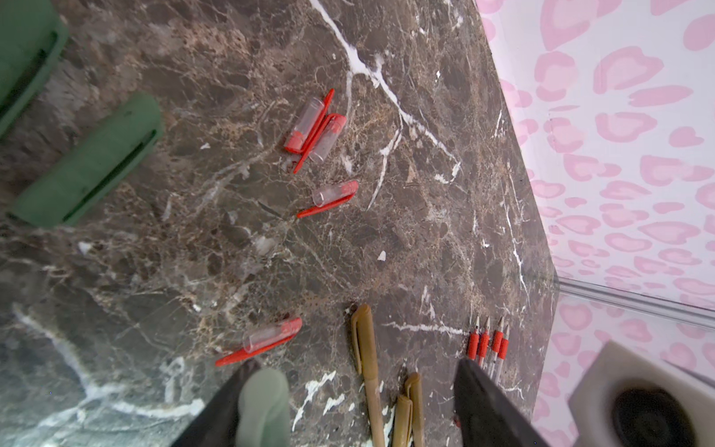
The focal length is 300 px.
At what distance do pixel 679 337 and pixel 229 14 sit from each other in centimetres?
102.1

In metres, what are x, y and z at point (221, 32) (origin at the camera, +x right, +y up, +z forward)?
(-0.068, 0.089, 0.143)

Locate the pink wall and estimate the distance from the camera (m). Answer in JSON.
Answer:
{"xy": [656, 126], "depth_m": 0.389}

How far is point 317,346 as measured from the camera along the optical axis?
0.701 feet

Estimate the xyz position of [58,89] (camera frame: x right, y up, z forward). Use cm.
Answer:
(-11.1, 4.7, 10.8)

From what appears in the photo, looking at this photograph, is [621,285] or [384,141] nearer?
[384,141]

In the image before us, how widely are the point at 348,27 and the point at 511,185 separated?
36.6 cm

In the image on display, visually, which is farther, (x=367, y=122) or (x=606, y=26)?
(x=606, y=26)

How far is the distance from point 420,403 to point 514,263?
30.9 centimetres

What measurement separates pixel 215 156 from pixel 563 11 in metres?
0.406

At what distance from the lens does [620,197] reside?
1.695 ft

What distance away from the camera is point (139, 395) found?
0.140 meters

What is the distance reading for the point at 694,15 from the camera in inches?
11.19

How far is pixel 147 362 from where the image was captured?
141 mm

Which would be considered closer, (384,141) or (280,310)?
(280,310)

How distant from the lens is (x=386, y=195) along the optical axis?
0.248 metres

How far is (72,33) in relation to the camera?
108 mm

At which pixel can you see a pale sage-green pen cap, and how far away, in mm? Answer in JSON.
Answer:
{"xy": [265, 420], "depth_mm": 78}

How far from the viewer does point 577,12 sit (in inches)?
12.69
